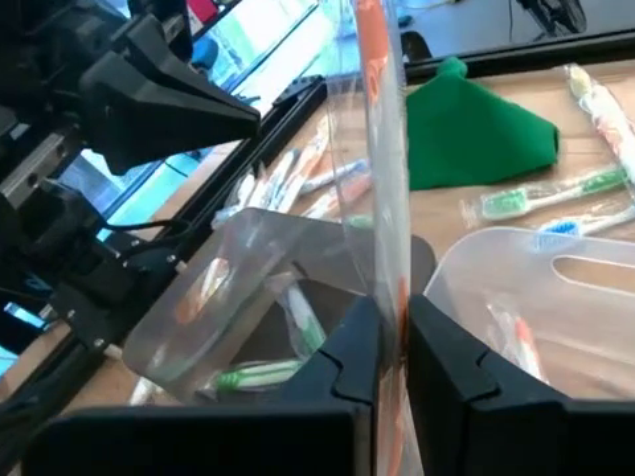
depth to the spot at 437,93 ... 36 centimetres
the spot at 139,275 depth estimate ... 49 centimetres
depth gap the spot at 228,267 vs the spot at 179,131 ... 13 centimetres
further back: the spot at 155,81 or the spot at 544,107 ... The spot at 544,107
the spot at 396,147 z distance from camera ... 9 centimetres
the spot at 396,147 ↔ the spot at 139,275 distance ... 45 centimetres
